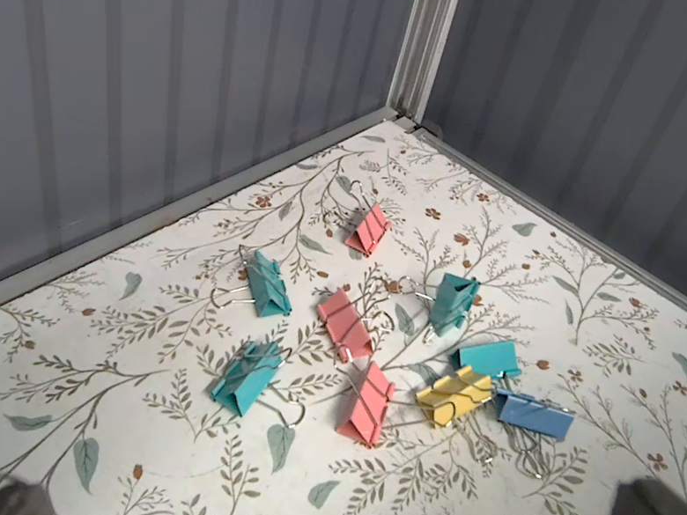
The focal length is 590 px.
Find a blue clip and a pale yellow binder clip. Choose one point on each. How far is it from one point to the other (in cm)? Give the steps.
Blue clip: pixel (249, 376), depth: about 39.9 cm
Pale yellow binder clip: pixel (461, 390), depth: about 41.3 cm
Difference in the image plane: about 14.6 cm
Depth difference = 41.3 - 39.9 = 1.4 cm
Straight-line distance = sqrt(difference in the image plane^2 + depth difference^2) = sqrt(14.6^2 + 1.4^2) = 14.7 cm
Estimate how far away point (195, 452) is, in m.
0.37
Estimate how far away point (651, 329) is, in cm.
53.1
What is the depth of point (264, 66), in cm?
58.0
